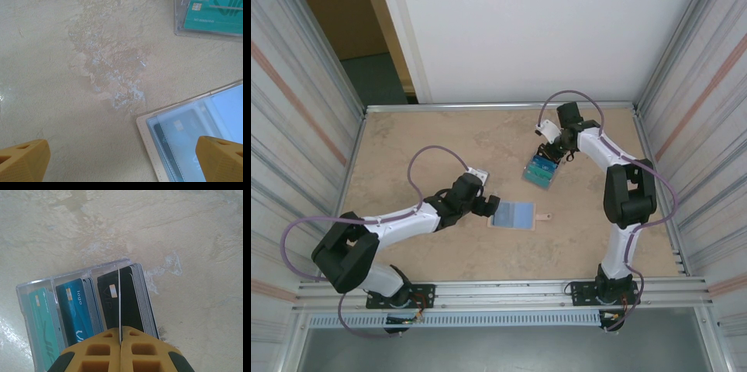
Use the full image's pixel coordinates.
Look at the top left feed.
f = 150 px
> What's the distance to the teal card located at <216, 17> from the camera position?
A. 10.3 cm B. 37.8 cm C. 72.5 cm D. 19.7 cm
D
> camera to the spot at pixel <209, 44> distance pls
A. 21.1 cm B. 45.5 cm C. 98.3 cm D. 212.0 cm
A
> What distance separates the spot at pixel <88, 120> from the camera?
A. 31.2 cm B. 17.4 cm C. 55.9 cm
B
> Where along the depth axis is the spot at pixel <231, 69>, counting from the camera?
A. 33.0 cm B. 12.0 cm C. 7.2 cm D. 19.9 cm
D
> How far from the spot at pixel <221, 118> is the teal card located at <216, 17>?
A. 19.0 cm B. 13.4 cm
B
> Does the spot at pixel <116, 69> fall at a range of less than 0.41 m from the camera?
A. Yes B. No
A
